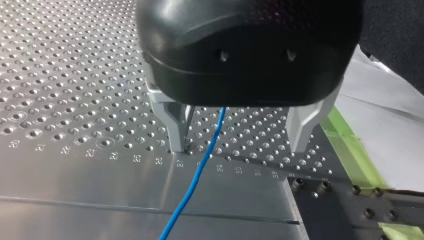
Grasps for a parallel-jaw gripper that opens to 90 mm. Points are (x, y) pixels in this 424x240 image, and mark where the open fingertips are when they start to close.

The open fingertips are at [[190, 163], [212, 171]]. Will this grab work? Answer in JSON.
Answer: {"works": true}

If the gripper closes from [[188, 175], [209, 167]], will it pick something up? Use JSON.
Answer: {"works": false, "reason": "slips"}

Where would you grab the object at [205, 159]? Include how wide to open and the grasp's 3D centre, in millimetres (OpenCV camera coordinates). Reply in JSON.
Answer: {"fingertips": [[187, 166], [211, 176]], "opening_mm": 24, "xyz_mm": [-15, 39, 286]}

